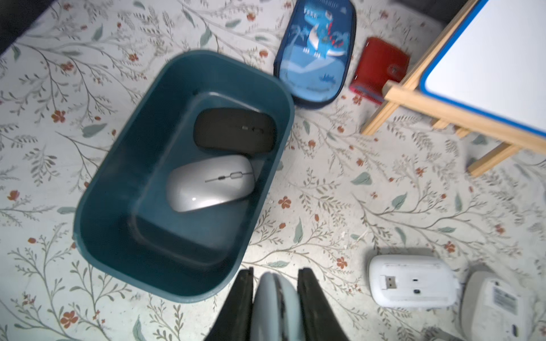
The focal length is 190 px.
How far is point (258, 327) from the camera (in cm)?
6.0
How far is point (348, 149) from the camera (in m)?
0.292
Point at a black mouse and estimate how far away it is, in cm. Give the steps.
Pixel: (241, 130)
Opposite edges: (194, 124), (275, 136)
Size in the image = sqrt((275 - 194)^2 + (136 - 124)^2) = 82 px
Real size: about 11.0 cm
Depth = focal length * real size / size in the image = 190 * 11.0 / 82 = 25.5 cm
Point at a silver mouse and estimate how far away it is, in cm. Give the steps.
Pixel: (207, 182)
Opposite edges: (166, 193), (252, 171)
Size in the image = sqrt((252 - 166)^2 + (193 - 171)^2) = 89 px
Real size: about 10.5 cm
Depth = focal length * real size / size in the image = 190 * 10.5 / 89 = 22.4 cm
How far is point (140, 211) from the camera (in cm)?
24.2
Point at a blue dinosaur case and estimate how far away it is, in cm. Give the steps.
Pixel: (315, 51)
Opposite edges: (281, 41), (350, 60)
Size in the image = sqrt((350 - 281)^2 + (60 - 41)^2) = 72 px
Real size: about 10.7 cm
Depth = focal length * real size / size in the image = 190 * 10.7 / 72 = 28.2 cm
